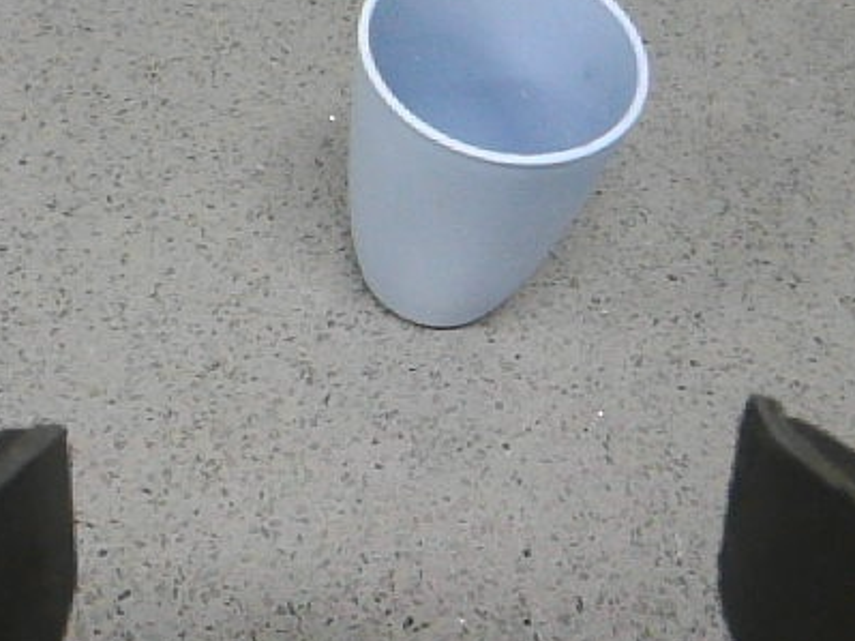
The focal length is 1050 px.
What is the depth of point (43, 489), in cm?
9.9
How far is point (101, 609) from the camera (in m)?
0.280
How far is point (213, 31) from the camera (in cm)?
40.6
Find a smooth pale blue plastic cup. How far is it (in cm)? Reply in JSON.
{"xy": [500, 69], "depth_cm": 32.7}
